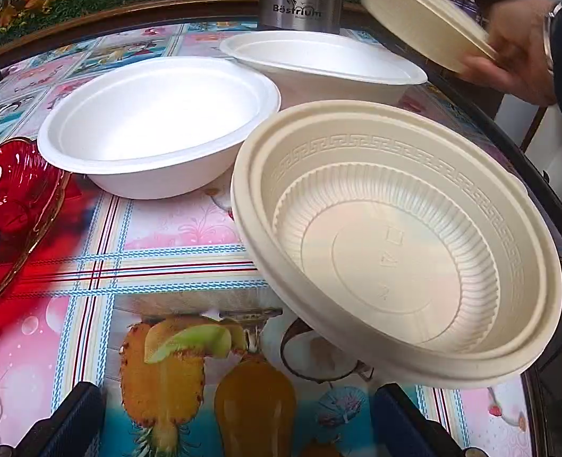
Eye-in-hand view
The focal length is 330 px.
Operator: How far is point (21,276) from where the picture was taken? (Unit: centimetres)
Robot: 12.6
Operator: Find the distance between point (20,175) and the camera. (Unit: centimetres)
Robot: 16.6
Operator: Depth to point (454,128), please. (Unit: centimetres)
Robot: 28.2
Operator: Less than 20 cm between the lens and point (503,255)? (Y/N)
Robot: Y.
Operator: does point (156,160) sit further than 6 cm away from the lens
(Y/N)
Robot: Y.
Operator: How far is point (76,264) from where the picture was taken? (Unit: centimetres)
Robot: 13.4
Operator: how far between point (282,135) and point (454,128)
(Unit: centimetres)
Robot: 23.2
